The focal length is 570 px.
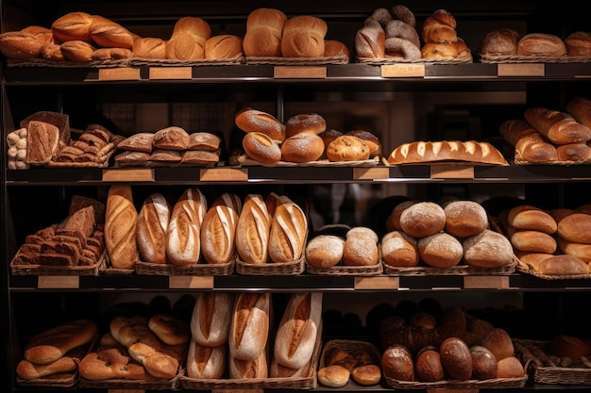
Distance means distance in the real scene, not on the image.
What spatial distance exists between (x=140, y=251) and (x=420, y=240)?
1.35 meters

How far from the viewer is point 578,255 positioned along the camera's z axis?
2.73 metres

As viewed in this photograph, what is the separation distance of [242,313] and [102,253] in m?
0.74

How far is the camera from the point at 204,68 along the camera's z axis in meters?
2.67

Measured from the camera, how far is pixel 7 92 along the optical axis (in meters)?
2.75

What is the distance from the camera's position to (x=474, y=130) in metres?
3.22

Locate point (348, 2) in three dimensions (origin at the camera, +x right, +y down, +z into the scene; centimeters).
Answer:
(29, -107, 314)

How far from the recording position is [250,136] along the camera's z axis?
8.75 ft

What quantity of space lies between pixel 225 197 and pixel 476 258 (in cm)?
124

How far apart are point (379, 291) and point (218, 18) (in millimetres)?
1739

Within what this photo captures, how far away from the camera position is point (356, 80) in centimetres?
265

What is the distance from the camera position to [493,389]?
106 inches

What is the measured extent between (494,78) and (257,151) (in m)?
1.14

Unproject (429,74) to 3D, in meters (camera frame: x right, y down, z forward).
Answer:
(0.62, -0.56, 2.64)

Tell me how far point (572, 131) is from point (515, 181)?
360mm

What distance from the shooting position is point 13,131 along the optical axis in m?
2.79

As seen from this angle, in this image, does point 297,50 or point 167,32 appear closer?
point 297,50

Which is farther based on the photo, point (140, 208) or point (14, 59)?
point (140, 208)

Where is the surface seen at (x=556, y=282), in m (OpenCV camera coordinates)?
(1.21, 0.40, 2.64)

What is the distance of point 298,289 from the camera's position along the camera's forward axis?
8.74 feet

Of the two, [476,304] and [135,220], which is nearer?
[135,220]
